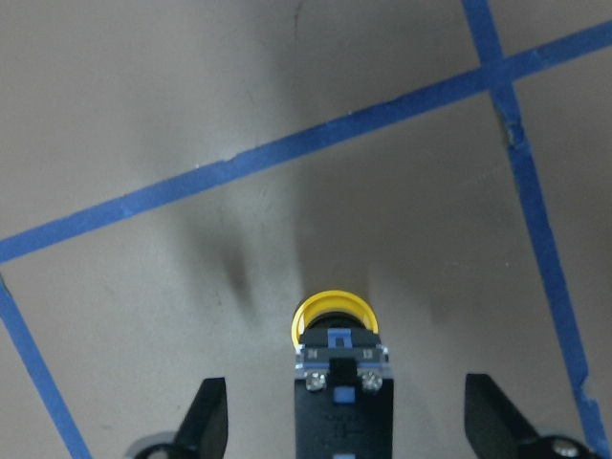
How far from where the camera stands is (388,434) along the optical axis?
0.431 feet

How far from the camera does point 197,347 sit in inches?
8.16

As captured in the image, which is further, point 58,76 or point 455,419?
point 455,419

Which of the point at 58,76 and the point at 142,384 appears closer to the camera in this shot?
the point at 58,76

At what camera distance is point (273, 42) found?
18.3 centimetres

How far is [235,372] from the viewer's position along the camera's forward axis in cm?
20.9

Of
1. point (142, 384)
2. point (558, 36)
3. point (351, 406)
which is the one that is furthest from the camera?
point (142, 384)

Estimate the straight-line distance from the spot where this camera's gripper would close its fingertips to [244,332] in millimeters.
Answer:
63

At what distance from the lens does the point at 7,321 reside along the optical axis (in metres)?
0.206

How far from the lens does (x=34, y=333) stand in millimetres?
206

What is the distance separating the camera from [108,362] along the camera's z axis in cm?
20.9

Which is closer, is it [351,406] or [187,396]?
[351,406]

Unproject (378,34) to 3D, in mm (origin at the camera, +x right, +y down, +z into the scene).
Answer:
(29, -81, 182)

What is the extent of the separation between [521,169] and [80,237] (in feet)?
0.643

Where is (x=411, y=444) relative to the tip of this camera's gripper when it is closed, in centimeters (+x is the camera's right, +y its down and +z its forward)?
(3.8, 4.6, 5.5)

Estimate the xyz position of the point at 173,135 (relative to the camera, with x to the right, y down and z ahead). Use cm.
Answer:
(-5.8, -4.1, 19.0)

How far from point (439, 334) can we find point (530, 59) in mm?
125

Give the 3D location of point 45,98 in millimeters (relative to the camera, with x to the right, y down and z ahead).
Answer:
(-112, -56, 188)

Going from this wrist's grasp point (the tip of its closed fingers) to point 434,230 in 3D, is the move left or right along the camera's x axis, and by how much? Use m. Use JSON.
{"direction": "right", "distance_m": 0.043}

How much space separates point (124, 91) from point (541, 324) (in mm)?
211

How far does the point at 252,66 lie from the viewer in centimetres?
18.5

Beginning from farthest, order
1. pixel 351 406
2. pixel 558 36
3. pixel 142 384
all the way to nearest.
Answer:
pixel 142 384, pixel 558 36, pixel 351 406

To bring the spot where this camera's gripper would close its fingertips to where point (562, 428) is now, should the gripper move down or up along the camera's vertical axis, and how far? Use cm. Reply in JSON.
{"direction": "down", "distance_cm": 3.8}

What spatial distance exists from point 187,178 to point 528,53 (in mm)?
153

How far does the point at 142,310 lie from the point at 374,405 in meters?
0.122

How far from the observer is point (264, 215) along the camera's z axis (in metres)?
0.196

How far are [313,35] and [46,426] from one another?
0.725 ft
